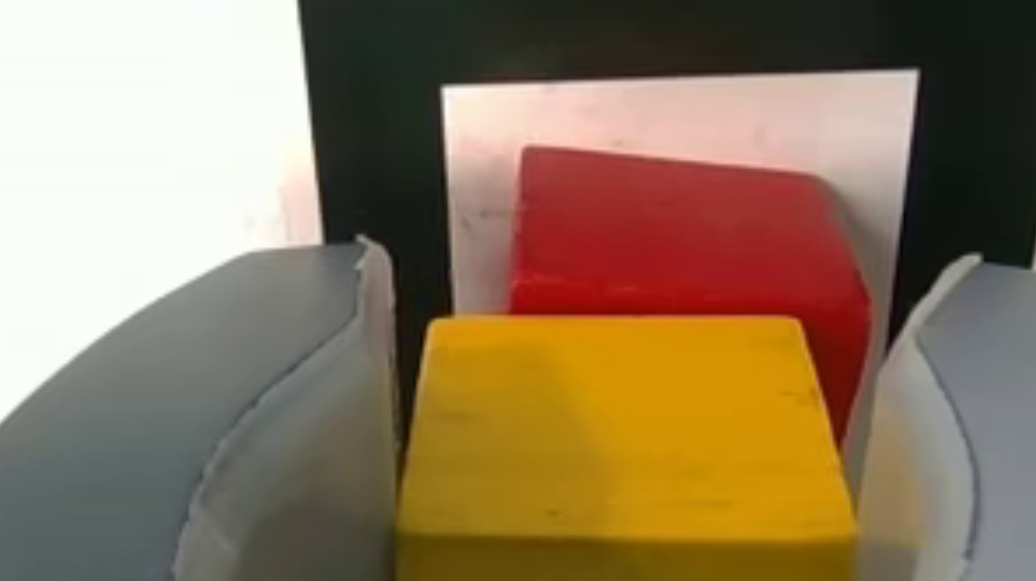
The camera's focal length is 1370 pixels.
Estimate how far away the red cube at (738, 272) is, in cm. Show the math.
Physical size ≈ 4.7 cm
Edge pixels: (519, 188), (872, 325)
Size in pixels = √((872 − 519)² + (325 − 188)²) = 379 px
Depth = focal length × physical size / size in pixels = 1370 × 4.7 / 379 = 17.0 cm
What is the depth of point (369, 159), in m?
0.19
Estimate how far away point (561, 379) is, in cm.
13.6
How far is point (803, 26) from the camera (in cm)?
17.3
